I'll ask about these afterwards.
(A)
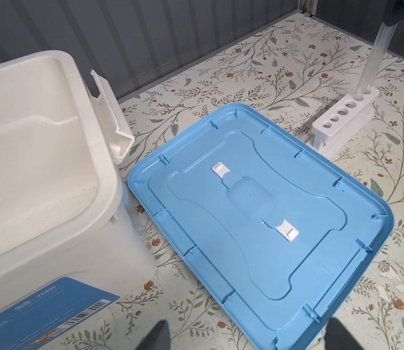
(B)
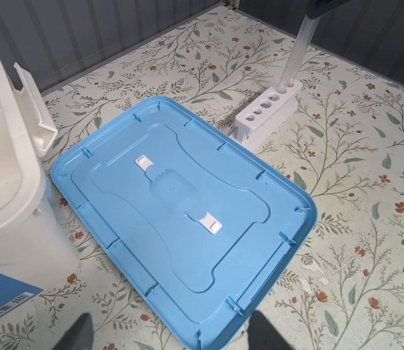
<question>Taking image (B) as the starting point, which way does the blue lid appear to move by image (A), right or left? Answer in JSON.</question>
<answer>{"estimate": "right"}</answer>
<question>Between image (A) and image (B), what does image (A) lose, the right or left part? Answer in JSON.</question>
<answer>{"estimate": "right"}</answer>
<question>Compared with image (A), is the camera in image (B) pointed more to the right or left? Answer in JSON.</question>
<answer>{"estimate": "right"}</answer>
